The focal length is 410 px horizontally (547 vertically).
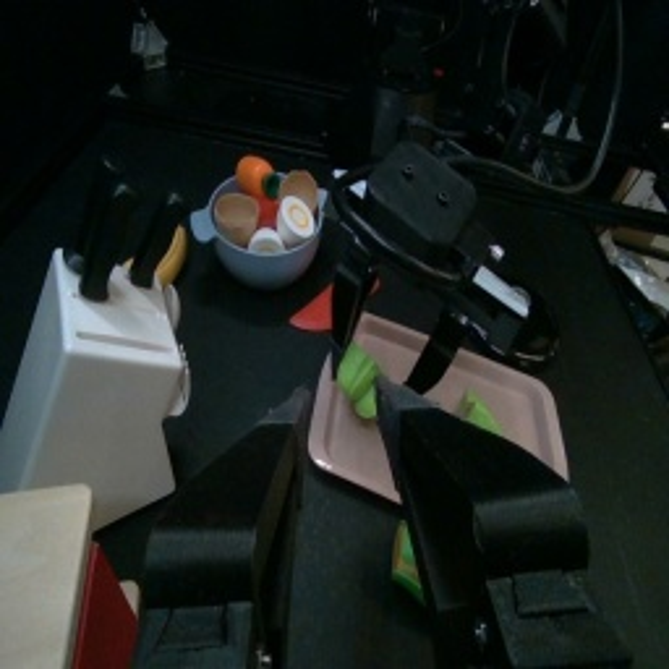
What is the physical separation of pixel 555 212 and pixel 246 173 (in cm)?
47.4

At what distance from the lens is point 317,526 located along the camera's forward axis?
31.4 cm

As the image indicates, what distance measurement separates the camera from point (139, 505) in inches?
11.78

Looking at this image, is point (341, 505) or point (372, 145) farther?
point (372, 145)

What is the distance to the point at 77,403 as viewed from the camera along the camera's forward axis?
22.6cm

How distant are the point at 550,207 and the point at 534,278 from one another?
0.163m

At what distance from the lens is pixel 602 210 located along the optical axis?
64.7cm

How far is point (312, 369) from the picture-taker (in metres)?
0.401

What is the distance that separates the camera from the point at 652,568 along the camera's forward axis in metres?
0.335

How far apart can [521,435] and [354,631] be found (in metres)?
0.216

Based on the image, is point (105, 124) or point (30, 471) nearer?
point (30, 471)

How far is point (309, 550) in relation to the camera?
30.4 cm

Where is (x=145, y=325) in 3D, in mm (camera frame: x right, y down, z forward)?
(-118, -6, 253)

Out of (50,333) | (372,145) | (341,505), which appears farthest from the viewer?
(372,145)

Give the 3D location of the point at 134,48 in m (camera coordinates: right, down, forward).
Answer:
(-0.352, -0.380, 0.710)

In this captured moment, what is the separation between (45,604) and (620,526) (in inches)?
16.29

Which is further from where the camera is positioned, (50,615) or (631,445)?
(631,445)

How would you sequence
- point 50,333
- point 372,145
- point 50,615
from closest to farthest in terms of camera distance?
point 50,615 → point 50,333 → point 372,145

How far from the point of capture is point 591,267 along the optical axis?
0.559 m

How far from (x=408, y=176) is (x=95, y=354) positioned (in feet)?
0.601

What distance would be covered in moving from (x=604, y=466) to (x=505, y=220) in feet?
1.002

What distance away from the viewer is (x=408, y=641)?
277 mm

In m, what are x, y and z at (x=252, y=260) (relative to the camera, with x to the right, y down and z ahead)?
(-0.083, -0.058, 0.405)
